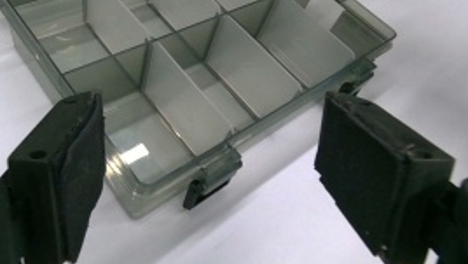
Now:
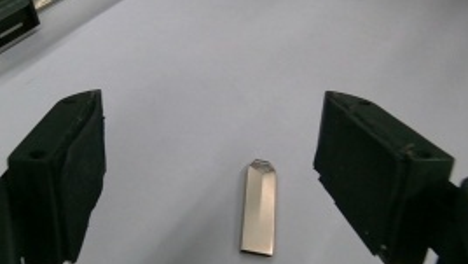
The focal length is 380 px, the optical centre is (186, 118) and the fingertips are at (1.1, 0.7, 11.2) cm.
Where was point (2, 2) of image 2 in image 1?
[221, 176]
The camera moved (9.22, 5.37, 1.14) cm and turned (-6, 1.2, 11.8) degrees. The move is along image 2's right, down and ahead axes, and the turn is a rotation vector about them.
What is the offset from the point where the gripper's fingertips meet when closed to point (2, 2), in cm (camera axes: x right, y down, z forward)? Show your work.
Match in image 1: (221, 176)
Lens distortion: small
Without the rotation = (221, 176) rotated by (6, -1.2, -11.8) degrees = (220, 129)
Disparity in x = 220 - 2 = 218 px
Pixels from centre = 220 - 186 = 34 px
Depth = (focal length * move right - pixels from centre * move ahead) / disparity = (380 * 9.22 - 34 * 1.14) / 218 = (3503.6 - 38.76) / 218 = 3464.84 / 218 = 15.9 cm
Right of the camera = (x - centre x) * depth / focal length = (2 - 186) * 15.9 / 380 = -7.7 cm
Down from the camera = (y - centre y) * depth / focal length = (2 - 118) * 15.9 / 380 = -4.9 cm
Offset = (right, down, depth) - fingertips = (-7.7, -4.9, 15.9) - (1.1, 0.7, 11.2) = (-8.8, -5.6, 4.7) cm
Between the fingers? no
